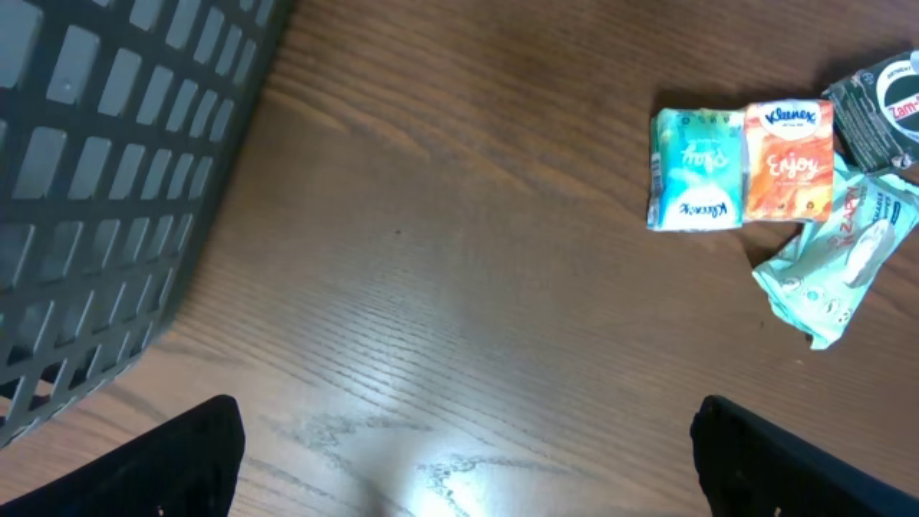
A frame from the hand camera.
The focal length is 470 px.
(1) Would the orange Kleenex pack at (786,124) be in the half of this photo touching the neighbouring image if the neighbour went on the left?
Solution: no
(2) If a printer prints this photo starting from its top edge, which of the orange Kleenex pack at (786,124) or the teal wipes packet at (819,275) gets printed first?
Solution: the orange Kleenex pack
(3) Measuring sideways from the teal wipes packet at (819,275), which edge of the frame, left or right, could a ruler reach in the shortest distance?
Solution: right
